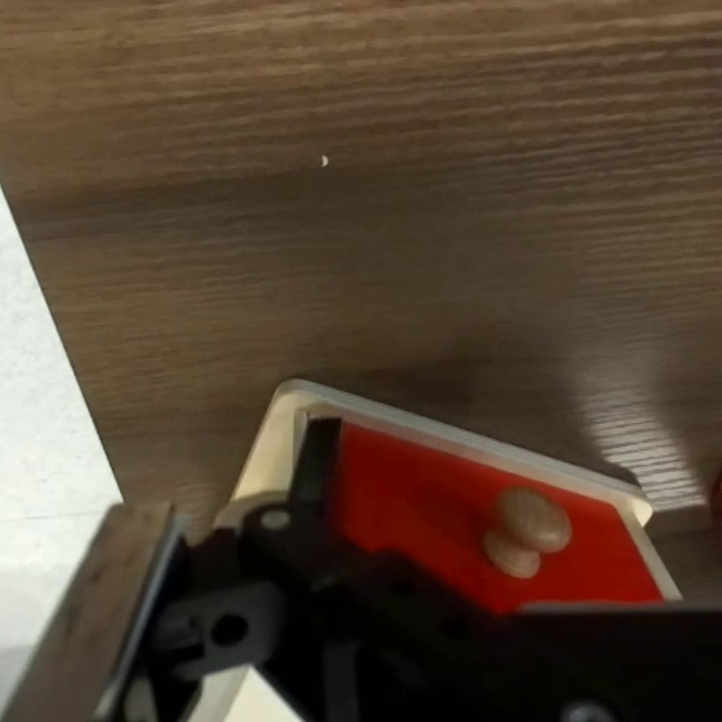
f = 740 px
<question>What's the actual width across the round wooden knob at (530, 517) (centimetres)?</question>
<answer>1.6 cm</answer>
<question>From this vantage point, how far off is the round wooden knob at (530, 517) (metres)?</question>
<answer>0.209 m</answer>
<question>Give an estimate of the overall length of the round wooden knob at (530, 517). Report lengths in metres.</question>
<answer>0.022 m</answer>
